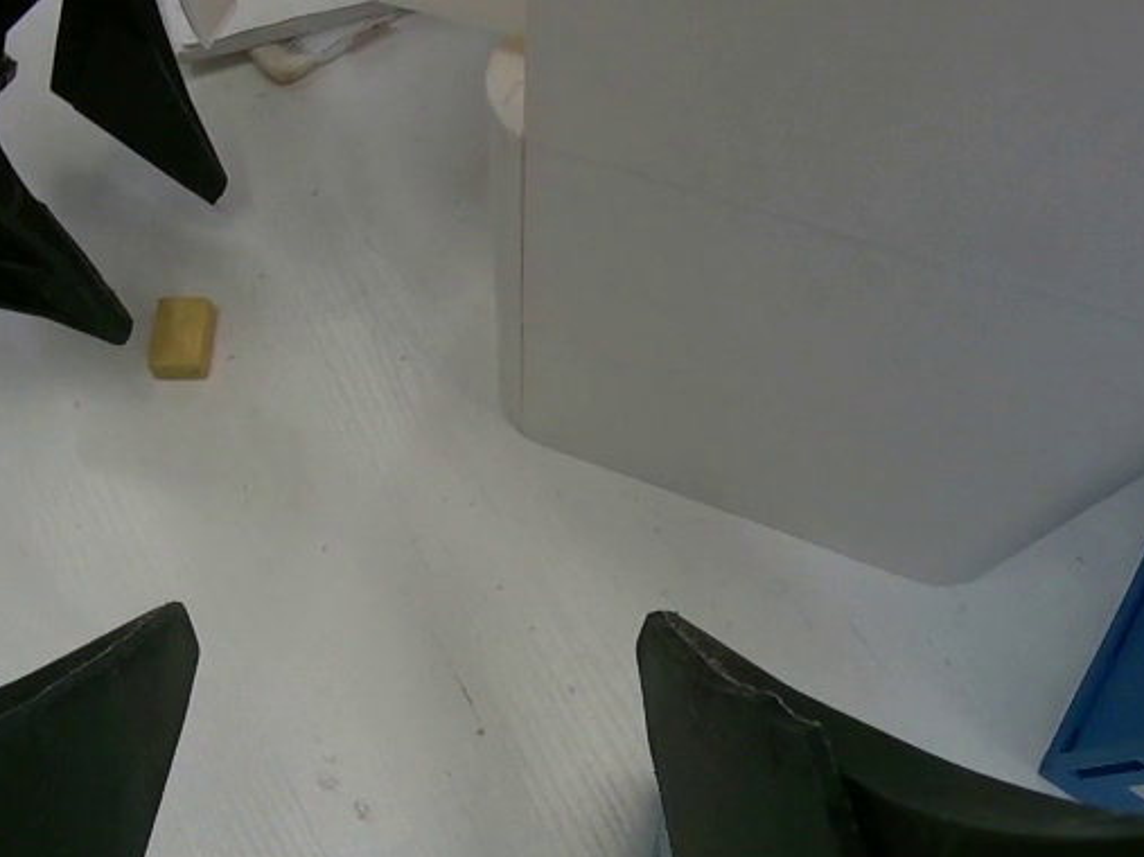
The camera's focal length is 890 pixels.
To pick up the yellow block, how wide is it across? Reply in plain English.
=> Side to side, the width of the yellow block is about 24 millimeters.
